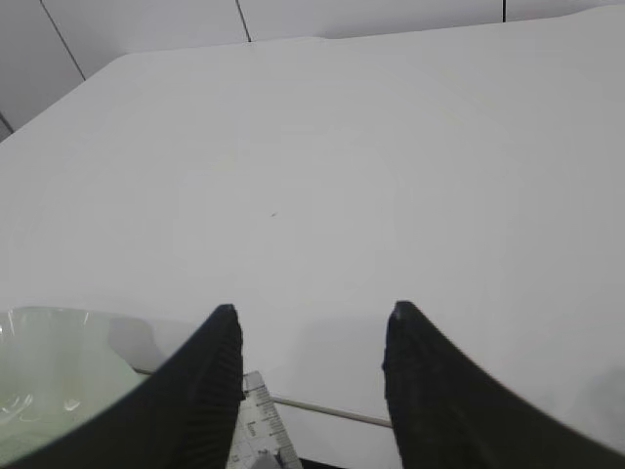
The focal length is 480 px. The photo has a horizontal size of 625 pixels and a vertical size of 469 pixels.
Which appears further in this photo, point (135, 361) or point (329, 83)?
point (329, 83)

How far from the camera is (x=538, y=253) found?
1.113ft

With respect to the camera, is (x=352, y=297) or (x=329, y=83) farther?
(x=329, y=83)

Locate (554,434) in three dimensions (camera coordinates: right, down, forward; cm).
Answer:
(3.3, 3.0, 6.6)

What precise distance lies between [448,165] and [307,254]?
0.520 feet

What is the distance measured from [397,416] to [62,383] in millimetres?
295

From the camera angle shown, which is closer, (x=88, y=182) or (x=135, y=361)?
(x=135, y=361)

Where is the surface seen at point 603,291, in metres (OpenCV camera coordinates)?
(0.182, 0.048, 0.305)

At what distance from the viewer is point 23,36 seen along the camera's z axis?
1.007 metres

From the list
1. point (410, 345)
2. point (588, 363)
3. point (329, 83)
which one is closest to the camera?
point (410, 345)

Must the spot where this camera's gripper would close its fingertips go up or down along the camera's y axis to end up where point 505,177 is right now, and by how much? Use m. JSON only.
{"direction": "up", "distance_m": 0.058}

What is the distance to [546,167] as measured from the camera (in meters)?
0.408

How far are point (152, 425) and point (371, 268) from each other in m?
0.304

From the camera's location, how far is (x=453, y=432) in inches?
2.75

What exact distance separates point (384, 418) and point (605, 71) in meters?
0.438

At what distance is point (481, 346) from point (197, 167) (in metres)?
0.365

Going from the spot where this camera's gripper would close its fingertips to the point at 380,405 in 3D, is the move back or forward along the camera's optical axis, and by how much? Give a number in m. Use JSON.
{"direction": "forward", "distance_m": 0.160}

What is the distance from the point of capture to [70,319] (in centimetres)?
31.8

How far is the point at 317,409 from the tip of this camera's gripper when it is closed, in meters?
0.190

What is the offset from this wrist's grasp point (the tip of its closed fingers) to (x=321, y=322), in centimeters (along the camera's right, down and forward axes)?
(0.7, 5.0, 21.5)

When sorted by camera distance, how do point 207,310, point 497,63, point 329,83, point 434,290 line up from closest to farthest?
1. point 434,290
2. point 207,310
3. point 497,63
4. point 329,83

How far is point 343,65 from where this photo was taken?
26.29 inches

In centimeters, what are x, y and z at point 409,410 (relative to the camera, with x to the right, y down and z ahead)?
(1.9, 3.9, 9.6)

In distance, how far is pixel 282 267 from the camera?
38.8 centimetres

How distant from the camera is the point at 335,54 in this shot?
705mm

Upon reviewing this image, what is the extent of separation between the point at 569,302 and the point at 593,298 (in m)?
0.014

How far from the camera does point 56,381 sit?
32.5cm
